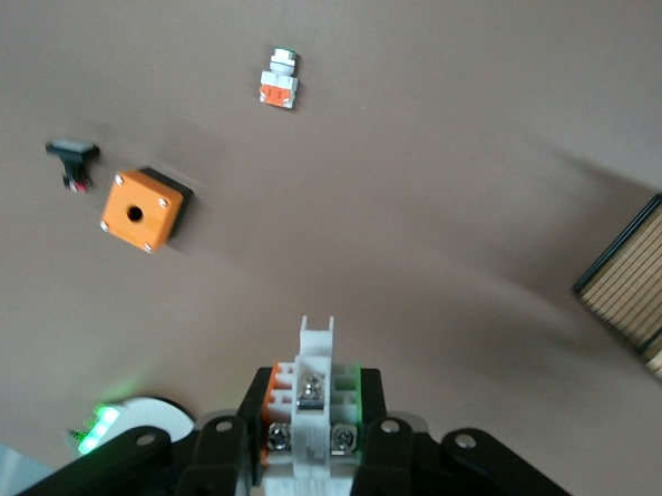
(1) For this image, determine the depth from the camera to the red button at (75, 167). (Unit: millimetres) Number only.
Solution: 560
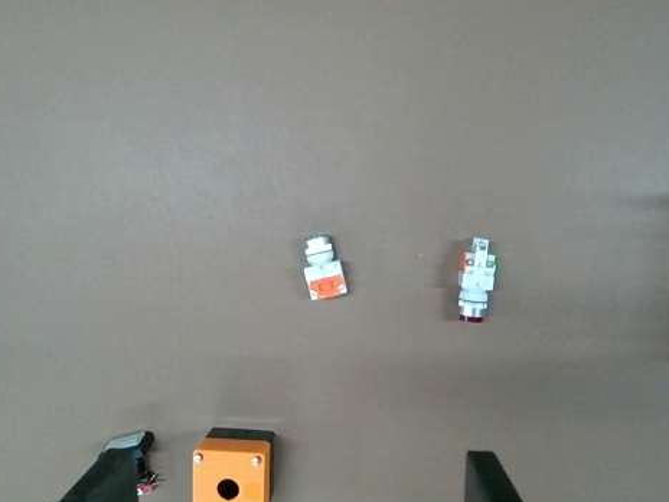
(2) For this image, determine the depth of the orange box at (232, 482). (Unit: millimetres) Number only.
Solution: 551
